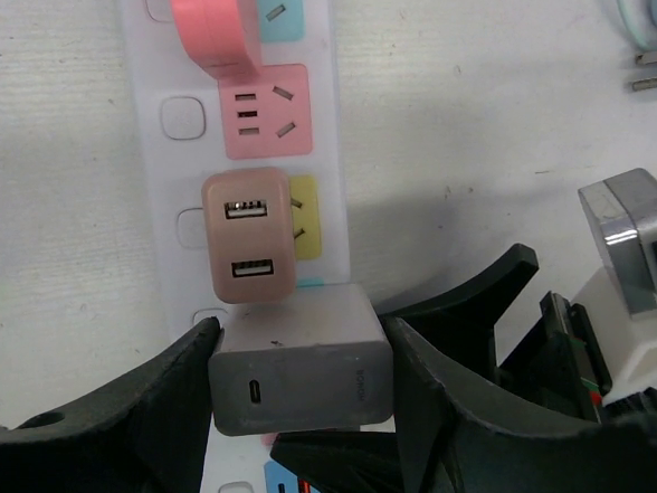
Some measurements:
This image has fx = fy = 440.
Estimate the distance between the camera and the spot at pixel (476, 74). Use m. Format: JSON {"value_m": 0.234}
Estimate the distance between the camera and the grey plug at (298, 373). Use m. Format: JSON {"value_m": 0.124}
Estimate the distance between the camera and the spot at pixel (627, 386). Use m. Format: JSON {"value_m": 0.147}
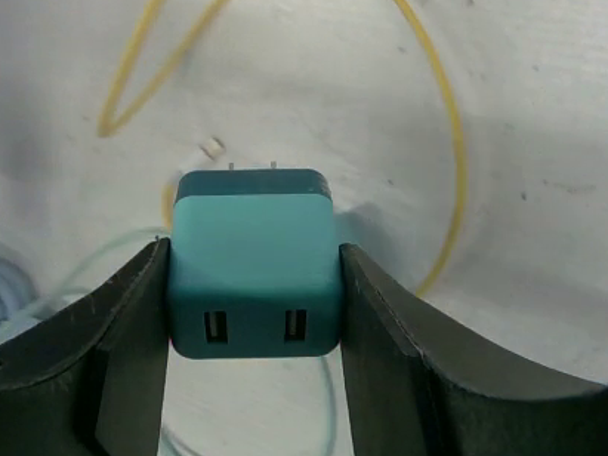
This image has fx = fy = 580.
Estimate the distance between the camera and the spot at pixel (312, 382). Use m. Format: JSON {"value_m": 0.252}
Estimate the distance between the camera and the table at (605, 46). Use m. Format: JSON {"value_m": 0.184}
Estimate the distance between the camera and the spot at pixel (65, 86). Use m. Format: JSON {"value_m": 0.280}
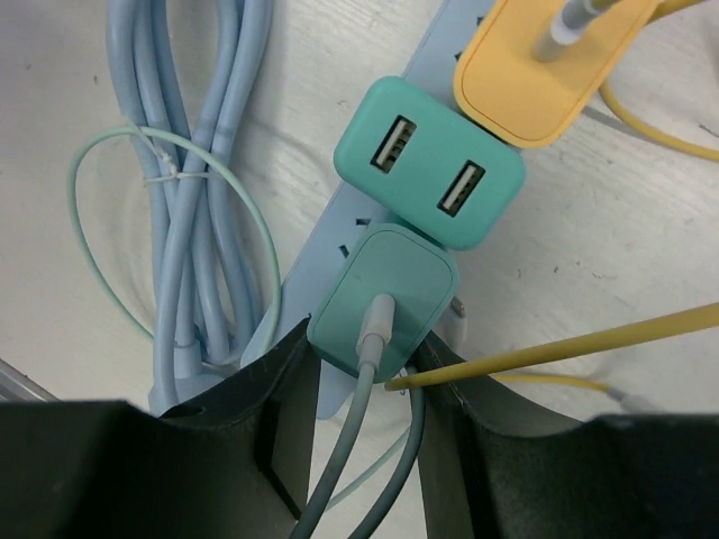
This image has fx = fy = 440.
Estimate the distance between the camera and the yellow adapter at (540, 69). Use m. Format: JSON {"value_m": 0.095}
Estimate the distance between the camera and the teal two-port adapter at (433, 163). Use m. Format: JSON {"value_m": 0.100}
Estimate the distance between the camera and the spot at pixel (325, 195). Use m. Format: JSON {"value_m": 0.182}
